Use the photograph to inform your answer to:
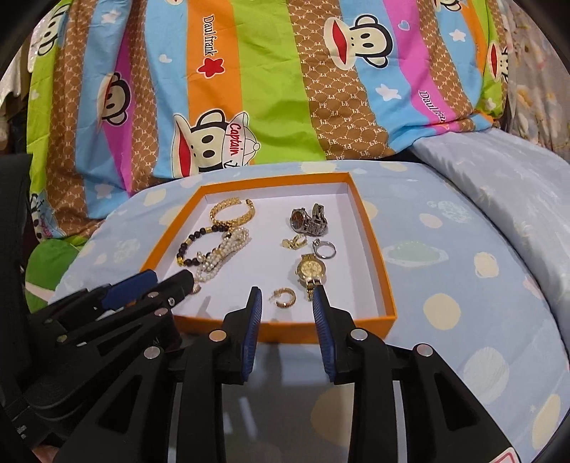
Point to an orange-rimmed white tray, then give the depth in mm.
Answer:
(378, 249), 158 mm

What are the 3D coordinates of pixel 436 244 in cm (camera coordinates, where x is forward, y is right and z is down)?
(19.4, 15.7, 0.6)

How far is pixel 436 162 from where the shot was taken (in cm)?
30.7

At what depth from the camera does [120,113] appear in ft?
1.48

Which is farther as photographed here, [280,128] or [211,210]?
[280,128]

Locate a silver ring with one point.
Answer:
(324, 248)

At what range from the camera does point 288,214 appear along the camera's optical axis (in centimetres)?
26.6

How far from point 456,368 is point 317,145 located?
43.6cm

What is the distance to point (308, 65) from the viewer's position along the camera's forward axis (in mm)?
405

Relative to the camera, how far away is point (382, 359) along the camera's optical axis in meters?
0.06

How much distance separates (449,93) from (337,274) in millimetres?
661

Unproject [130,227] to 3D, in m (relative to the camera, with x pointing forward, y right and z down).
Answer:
(0.304, -0.262, -0.021)

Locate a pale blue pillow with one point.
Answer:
(499,178)

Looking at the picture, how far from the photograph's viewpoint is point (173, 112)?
1.335 feet

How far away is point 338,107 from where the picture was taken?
0.42 metres

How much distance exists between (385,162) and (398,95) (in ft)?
0.76

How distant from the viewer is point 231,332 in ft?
0.26

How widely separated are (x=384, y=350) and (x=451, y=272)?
155 mm

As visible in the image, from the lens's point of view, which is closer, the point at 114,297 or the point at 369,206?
the point at 114,297

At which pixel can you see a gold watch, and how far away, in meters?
(311, 271), 0.175 meters

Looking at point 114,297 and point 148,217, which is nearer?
point 114,297
